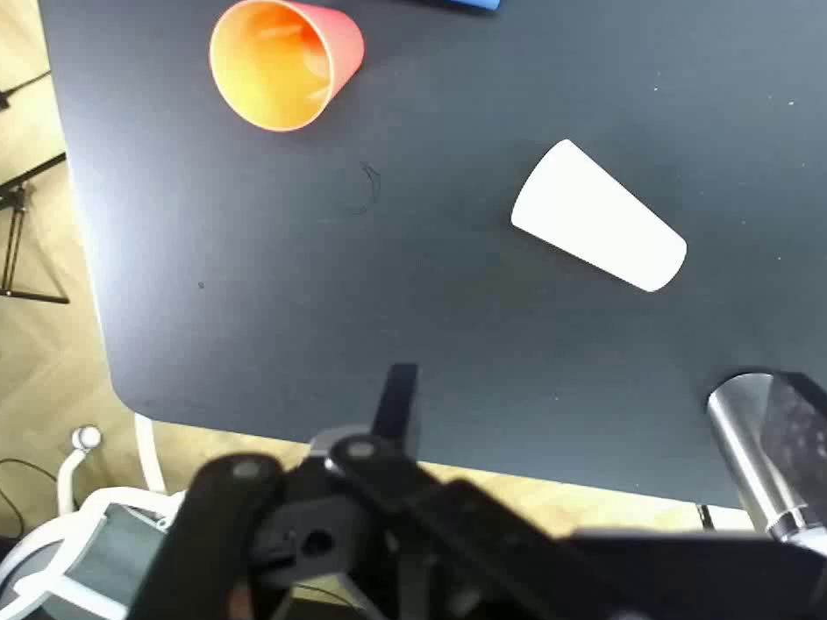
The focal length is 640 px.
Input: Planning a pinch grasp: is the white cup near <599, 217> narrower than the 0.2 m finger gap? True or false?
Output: True
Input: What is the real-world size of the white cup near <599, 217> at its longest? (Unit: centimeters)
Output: 16.8
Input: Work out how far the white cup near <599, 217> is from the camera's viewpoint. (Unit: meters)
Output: 0.618
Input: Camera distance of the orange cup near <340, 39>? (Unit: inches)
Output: 20.1
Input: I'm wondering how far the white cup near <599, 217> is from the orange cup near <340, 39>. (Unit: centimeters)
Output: 27.9
